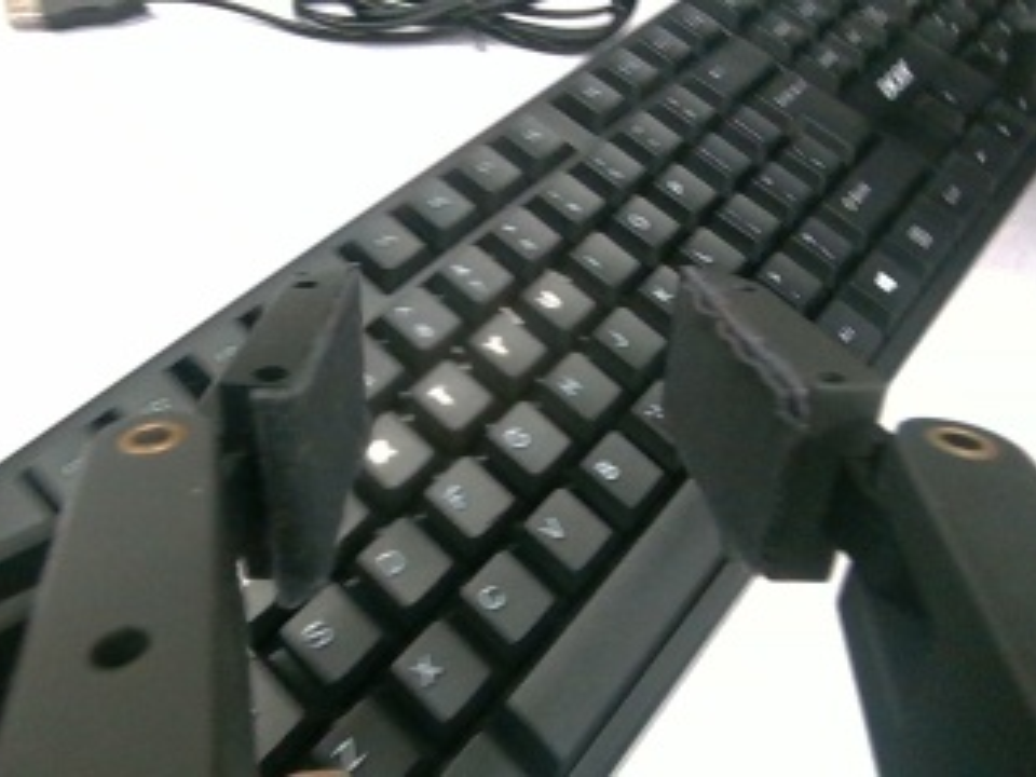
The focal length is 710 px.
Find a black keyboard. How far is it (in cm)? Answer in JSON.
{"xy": [785, 140], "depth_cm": 21.2}
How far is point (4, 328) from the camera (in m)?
0.175
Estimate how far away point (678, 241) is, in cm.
19.0
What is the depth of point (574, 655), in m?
0.134
